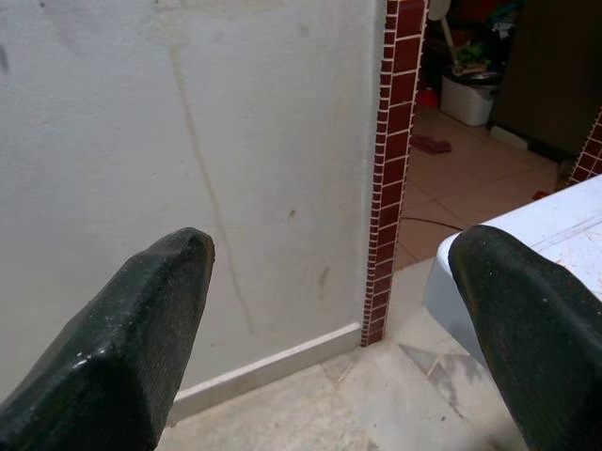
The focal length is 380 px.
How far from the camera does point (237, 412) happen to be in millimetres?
881

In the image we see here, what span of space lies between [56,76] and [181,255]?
1.604 feet

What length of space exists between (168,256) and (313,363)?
0.94 metres

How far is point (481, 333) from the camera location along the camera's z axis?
88 millimetres

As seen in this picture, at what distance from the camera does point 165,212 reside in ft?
1.96

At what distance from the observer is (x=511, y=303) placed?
75mm

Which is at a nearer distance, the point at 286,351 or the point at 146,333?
the point at 146,333

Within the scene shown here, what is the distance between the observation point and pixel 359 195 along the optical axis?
735 mm

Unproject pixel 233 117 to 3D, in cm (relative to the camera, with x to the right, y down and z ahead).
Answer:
(-9.9, -15.0, 55.9)

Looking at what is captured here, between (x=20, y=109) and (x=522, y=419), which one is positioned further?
(x=20, y=109)

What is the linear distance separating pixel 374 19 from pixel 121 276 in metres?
0.59

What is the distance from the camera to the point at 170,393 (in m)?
0.07

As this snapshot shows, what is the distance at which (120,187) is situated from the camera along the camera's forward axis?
550mm

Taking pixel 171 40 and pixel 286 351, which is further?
pixel 286 351

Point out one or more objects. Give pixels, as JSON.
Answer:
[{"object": "bin", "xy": [470, 93]}]

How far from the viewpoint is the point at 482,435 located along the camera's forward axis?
81.7 centimetres

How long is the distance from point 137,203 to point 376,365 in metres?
0.69

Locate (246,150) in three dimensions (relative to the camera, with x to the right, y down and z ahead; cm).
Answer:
(-8.4, -10.8, 59.4)
